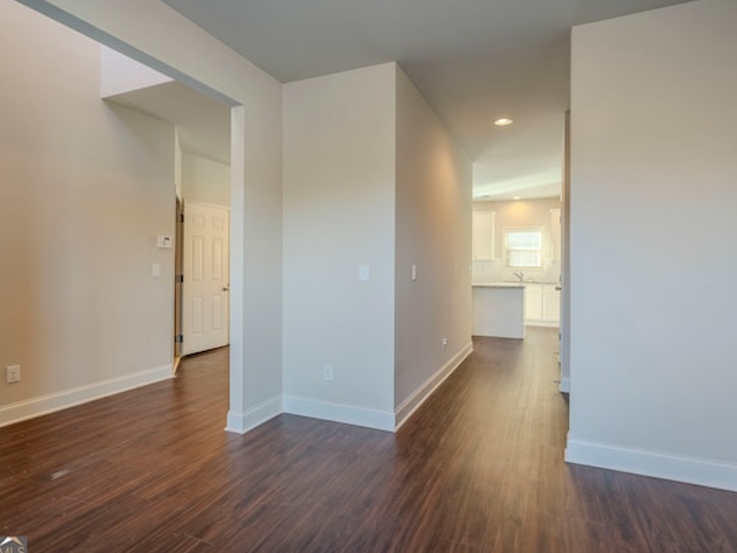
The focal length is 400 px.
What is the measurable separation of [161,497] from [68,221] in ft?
8.57

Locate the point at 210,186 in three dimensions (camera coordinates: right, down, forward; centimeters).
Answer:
(-230, -132, 586)

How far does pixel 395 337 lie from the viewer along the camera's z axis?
9.96 feet

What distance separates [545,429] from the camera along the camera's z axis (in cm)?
303

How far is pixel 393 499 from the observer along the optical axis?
6.95ft

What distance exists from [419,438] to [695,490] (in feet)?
5.27

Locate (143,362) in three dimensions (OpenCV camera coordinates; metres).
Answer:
(-2.32, 0.89, 4.18)

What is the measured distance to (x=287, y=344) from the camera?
3.40 m

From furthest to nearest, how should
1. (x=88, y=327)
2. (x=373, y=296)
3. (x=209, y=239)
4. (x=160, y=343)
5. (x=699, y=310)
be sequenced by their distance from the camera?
1. (x=209, y=239)
2. (x=160, y=343)
3. (x=88, y=327)
4. (x=373, y=296)
5. (x=699, y=310)

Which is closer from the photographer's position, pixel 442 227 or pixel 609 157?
pixel 609 157

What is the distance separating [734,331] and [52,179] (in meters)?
4.95

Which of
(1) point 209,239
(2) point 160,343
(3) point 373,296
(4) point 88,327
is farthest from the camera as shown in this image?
(1) point 209,239

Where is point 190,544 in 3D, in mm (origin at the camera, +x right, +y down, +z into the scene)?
(-784, 1181, 1779)

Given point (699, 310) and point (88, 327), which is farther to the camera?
point (88, 327)

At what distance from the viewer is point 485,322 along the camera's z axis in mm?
7055

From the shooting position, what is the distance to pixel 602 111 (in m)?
2.42

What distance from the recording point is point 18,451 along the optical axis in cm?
265

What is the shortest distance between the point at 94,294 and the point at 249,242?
1.80 m

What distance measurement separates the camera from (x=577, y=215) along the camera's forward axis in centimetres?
249

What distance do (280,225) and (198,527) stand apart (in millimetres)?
2191

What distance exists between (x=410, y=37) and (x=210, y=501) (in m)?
3.04

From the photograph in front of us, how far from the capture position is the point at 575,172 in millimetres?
2486

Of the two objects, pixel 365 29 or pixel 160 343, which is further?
pixel 160 343
